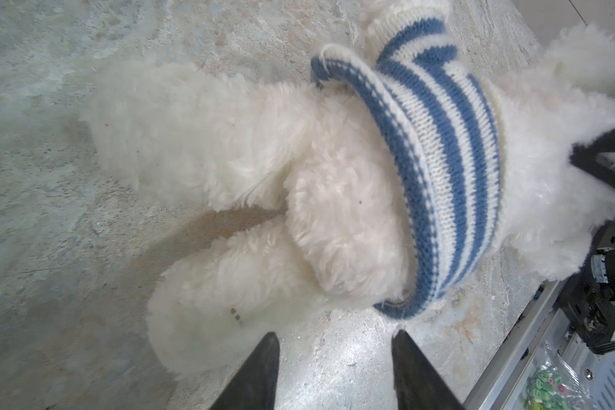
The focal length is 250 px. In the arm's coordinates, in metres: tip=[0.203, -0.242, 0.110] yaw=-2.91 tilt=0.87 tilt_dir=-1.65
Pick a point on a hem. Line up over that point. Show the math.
Hem: at (416, 195)
Where the gripper would land: (285, 323)
Offset right in the image ≈ 0.019 m
Offset up in the image ≈ 0.047 m
Image right, in the arm's axes = (cos(yaw), sin(yaw)) = (cos(-2.91), sin(-2.91)) = (-0.973, -0.230)
Image up, in the arm's axes = (-sin(yaw), cos(yaw)) = (0.230, -0.973)
Move = offset right × image right + offset up × image up = 0.019 × (-0.973, -0.230) + 0.047 × (0.230, -0.973) = (-0.008, -0.050) m
New position = tip + move = (0.203, -0.242) + (-0.008, -0.050) = (0.195, -0.292) m
Distance to move = √((-0.008)² + (-0.050)²) = 0.051 m
Lined up before moving (within 0.02 m)? 0.051 ≥ 0.02, so no
